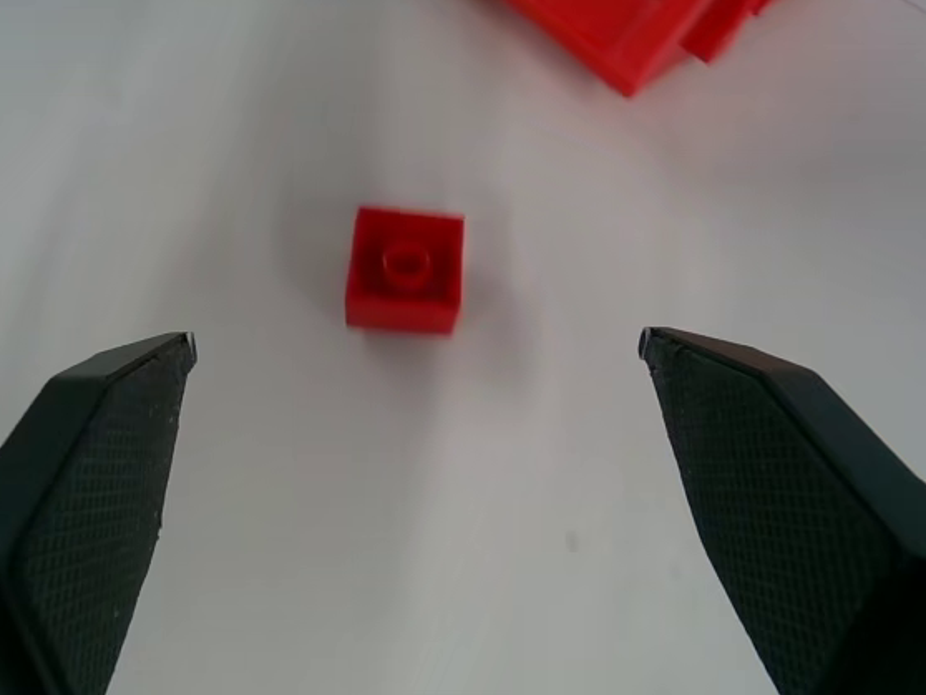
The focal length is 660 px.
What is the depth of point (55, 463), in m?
0.063
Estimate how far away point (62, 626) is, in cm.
6.2
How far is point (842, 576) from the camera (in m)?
0.061
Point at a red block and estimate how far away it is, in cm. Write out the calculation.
Position in the image: (405, 269)
Endpoints: (399, 330), (412, 213)
Size in the image = √((412 − 399)² + (330 − 213)²) = 118 px
Physical size ≈ 3.5 cm
Distance from the camera = focal length × physical size ÷ size in the image = 660 × 3.5 ÷ 118 = 19.6 cm
